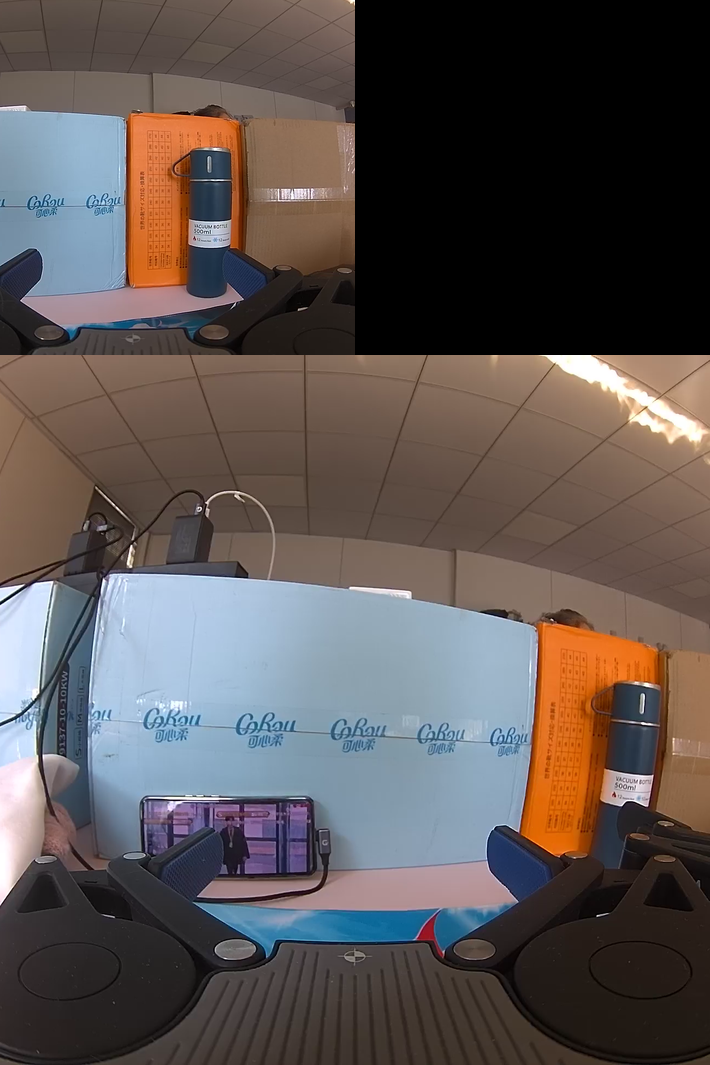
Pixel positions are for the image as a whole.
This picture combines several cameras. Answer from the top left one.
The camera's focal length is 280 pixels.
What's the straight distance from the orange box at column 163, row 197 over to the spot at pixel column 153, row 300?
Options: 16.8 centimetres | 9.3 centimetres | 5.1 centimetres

16.8 centimetres

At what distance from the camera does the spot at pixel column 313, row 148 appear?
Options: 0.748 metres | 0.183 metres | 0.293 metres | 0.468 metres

0.468 metres

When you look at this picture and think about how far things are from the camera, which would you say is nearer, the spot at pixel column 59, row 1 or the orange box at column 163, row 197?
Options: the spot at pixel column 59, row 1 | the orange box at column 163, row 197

the orange box at column 163, row 197

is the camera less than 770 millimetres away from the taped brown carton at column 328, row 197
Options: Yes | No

Yes

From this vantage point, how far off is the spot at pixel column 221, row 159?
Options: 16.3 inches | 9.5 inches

16.3 inches

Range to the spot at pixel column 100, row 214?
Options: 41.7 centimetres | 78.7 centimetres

41.7 centimetres

